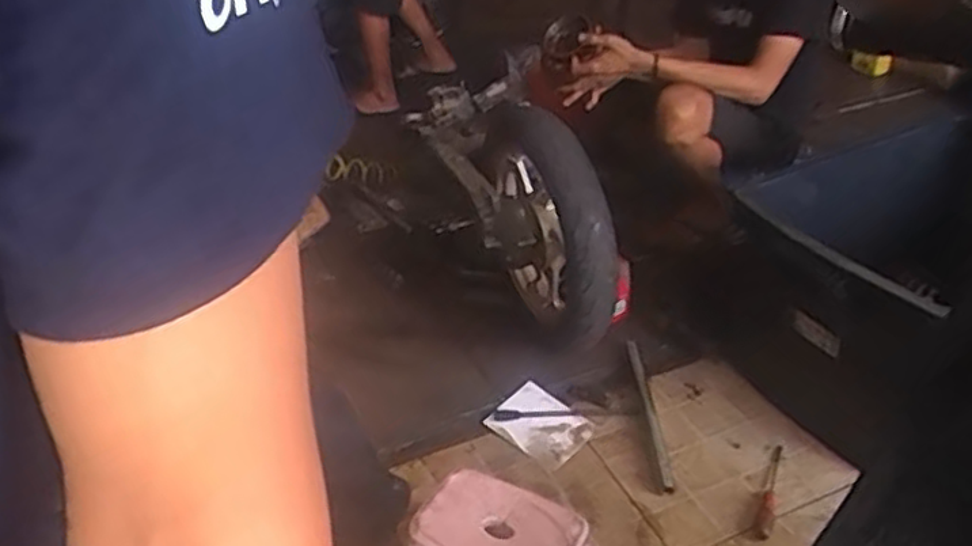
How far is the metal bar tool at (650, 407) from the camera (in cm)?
162.4
